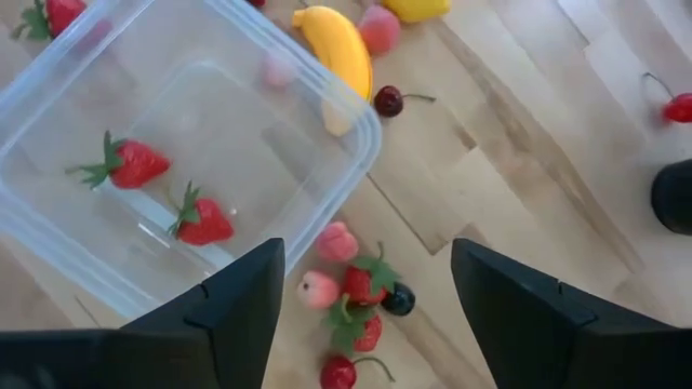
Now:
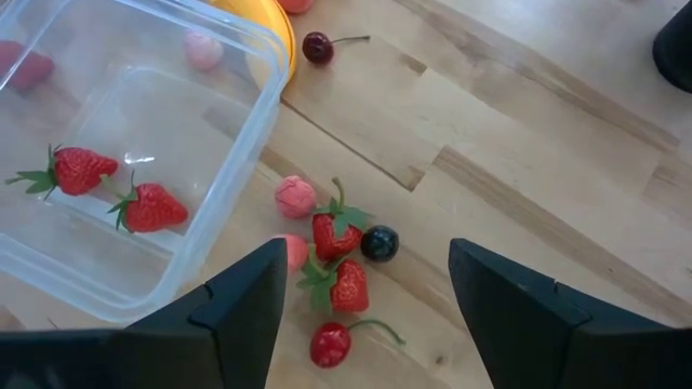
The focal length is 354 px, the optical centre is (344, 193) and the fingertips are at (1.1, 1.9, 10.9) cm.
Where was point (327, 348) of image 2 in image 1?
[338, 382]
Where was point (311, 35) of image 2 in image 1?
[387, 88]
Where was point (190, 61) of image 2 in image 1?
[262, 76]
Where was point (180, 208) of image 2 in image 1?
[227, 225]
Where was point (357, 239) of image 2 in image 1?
[385, 297]
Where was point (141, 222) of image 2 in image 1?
[193, 235]
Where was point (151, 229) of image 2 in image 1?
[201, 243]
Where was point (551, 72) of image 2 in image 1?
[573, 180]
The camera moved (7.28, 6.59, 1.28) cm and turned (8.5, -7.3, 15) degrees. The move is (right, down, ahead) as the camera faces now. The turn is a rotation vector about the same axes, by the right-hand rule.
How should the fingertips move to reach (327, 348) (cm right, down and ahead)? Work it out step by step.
Same point in image 1: (338, 382)
Lens distortion: small
Corrected for the turn = (338, 382) rotated by (-8.5, 7.3, -15) degrees = (447, 447)
Parallax in x = 447 − 327 = 120 px
Pixels from centre = 447 − 344 = 103 px
Depth = (focal length × move right − pixels from centre × move ahead) / parallax = (354 × 7.28 − 103 × 1.28) / 120 = (2577.12 − 131.84) / 120 = 2445.28 / 120 = 20.4 cm
Right of the camera = (x − centre x) × depth / focal length = (327 − 344) × 20.4 / 354 = -1.0 cm
Down from the camera = (y − centre y) × depth / focal length = (348 − 193) × 20.4 / 354 = 8.9 cm
From the fingertips = (right, down, depth) − fingertips = (-1.0, 8.9, 20.4) − (1.1, 1.9, 10.9) = (-2.1, 7.0, 9.5) cm
Between the fingers? no
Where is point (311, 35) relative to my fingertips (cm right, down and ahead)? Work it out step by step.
Same point in image 1: (387, 88)
Lens distortion: small
Corrected for the turn = (387, 88) rotated by (-8.5, 7.3, -15) degrees = (409, 128)
Parallax in x = 409 − 311 = 98 px
Pixels from centre = 409 − 344 = 65 px
Depth = (focal length × move right − pixels from centre × move ahead) / parallax = (354 × 7.28 − 65 × 1.28) / 98 = (2577.12 − 83.2) / 98 = 2493.92 / 98 = 25.4 cm
Right of the camera = (x − centre x) × depth / focal length = (311 − 344) × 25.4 / 354 = -2.4 cm
Down from the camera = (y − centre y) × depth / focal length = (35 − 193) × 25.4 / 354 = -11.3 cm
From the fingertips = (right, down, depth) − fingertips = (-2.4, -11.3, 25.4) − (1.1, 1.9, 10.9) = (-3.5, -13.2, 14.5) cm
Between the fingers? no
